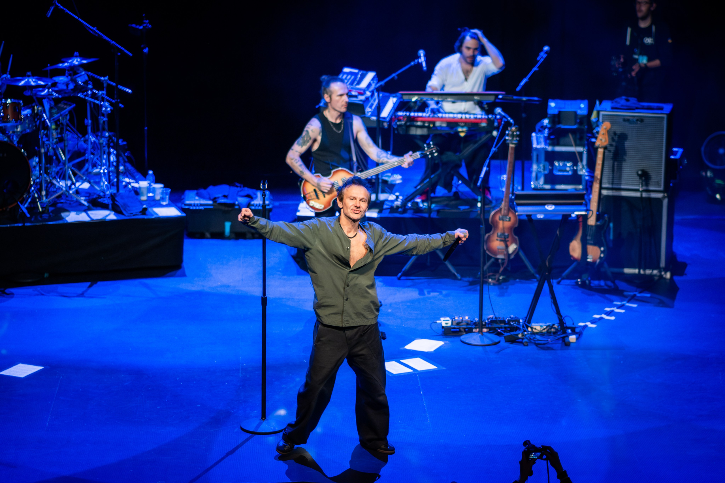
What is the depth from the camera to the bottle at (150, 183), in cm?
1431.0
